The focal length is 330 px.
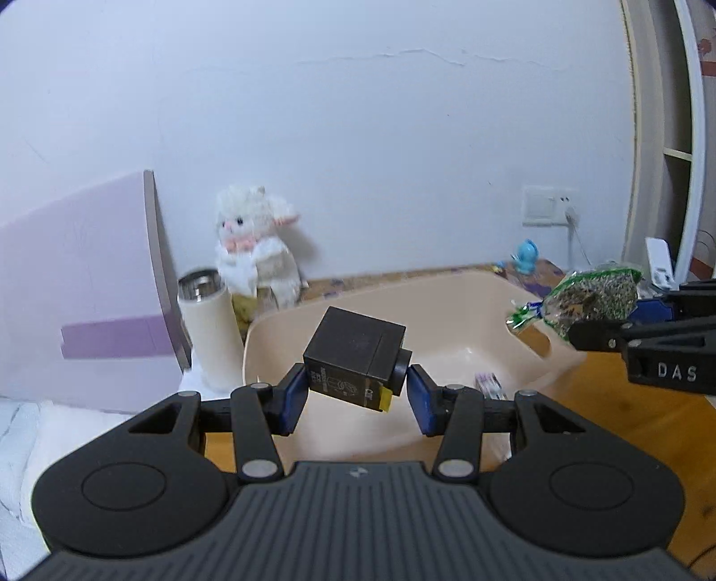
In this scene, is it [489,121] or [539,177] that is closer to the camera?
[489,121]

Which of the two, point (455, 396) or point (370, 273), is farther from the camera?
point (370, 273)

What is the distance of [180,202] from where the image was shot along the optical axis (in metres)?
0.604

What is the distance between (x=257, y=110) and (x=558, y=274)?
71.5 cm

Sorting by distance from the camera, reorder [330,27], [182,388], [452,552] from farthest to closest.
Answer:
[330,27], [182,388], [452,552]

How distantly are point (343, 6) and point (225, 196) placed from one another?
0.434 metres

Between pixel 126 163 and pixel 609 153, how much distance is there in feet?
3.755

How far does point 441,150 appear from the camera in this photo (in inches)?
24.10

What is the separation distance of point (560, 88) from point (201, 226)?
33.65 inches

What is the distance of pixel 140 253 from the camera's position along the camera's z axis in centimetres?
56.3

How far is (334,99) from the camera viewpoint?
55.2 centimetres

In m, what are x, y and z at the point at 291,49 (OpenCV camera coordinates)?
(-0.129, -0.458, 0.496)

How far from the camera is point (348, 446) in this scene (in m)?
0.319

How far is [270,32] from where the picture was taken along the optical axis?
474 mm

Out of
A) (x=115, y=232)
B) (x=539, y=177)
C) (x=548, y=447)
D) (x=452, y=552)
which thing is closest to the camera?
(x=452, y=552)

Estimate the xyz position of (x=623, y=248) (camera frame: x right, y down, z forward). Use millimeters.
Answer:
(773, -131, 748)

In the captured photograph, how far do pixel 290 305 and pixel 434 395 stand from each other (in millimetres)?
499

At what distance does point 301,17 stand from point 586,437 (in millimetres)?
709

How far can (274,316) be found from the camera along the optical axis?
0.342m

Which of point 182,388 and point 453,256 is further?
point 453,256

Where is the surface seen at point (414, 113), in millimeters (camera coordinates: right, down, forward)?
(105, -348, 575)

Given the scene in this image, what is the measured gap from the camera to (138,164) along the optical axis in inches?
21.75

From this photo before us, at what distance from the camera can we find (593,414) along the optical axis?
309 millimetres
